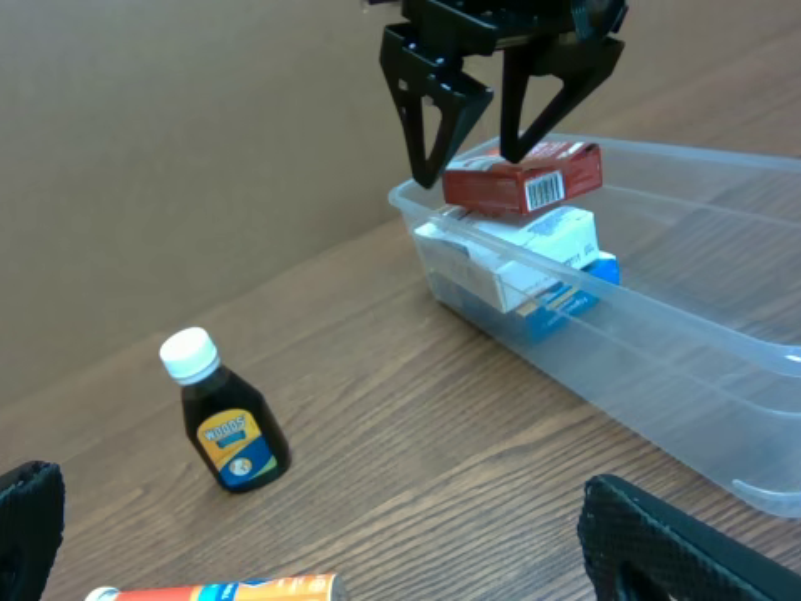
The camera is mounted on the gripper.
Which way should I jog the tool to line it up with the bottle located at (x=236, y=434), left or right? Answer: Left.
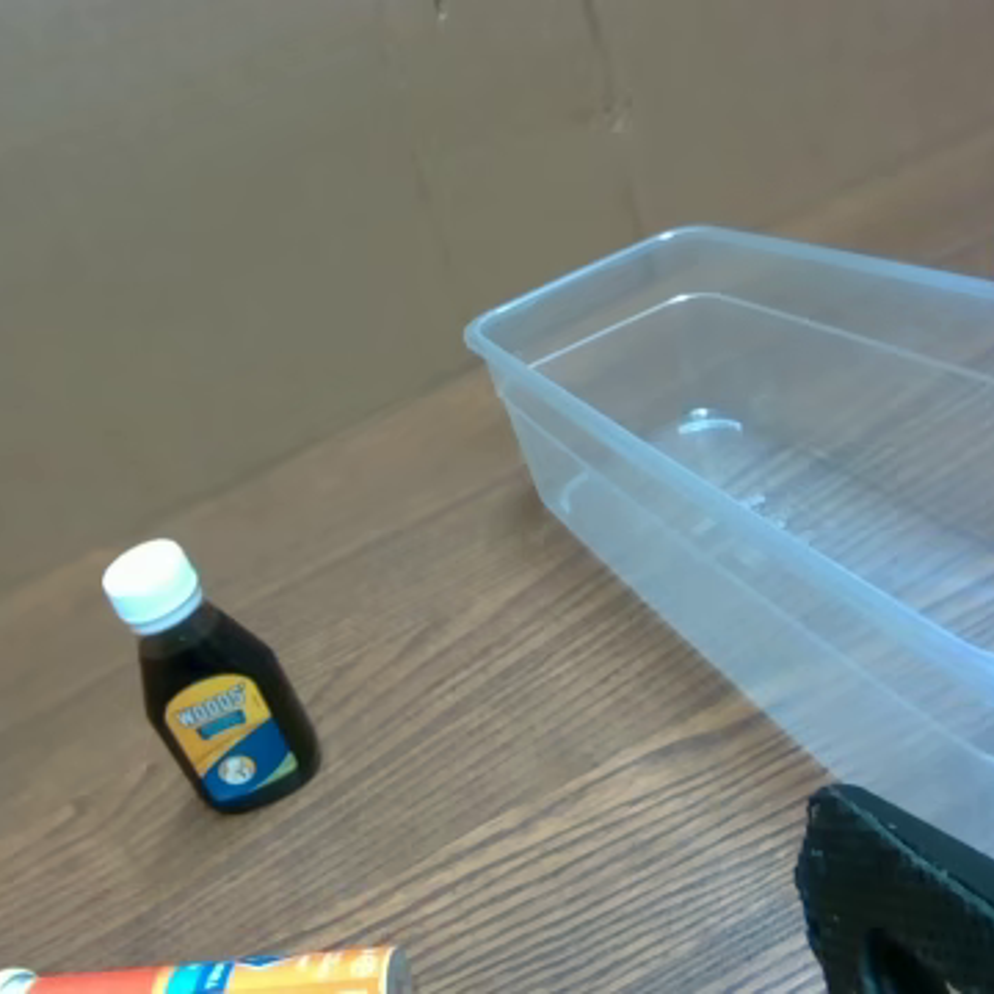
Which way should I jog the tool to line it up with the container located at (x=898, y=465), left or right? Answer: Right.
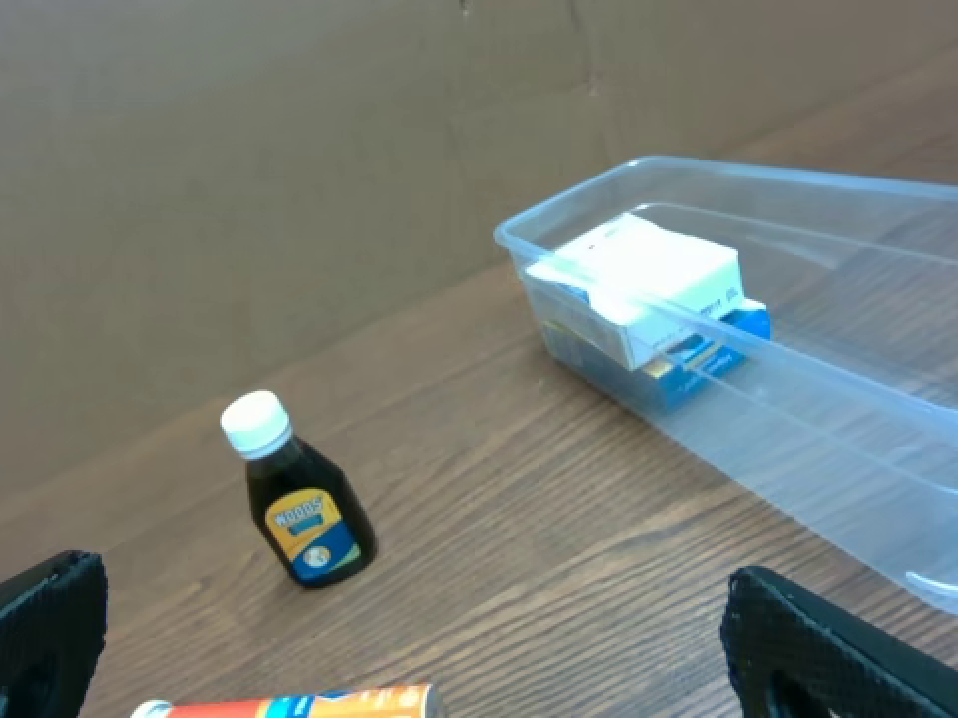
Which way should I jog the tool to line it up with the container located at (x=875, y=421), left or right? Answer: Right.
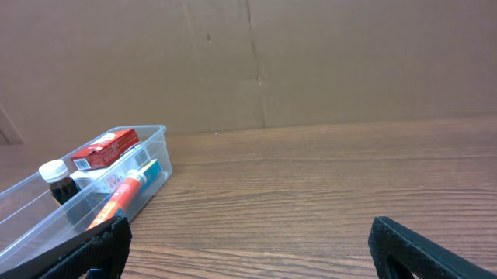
Which way should I jog the tool to line it up with the box located at (x=97, y=156), left or right? Answer: Left.
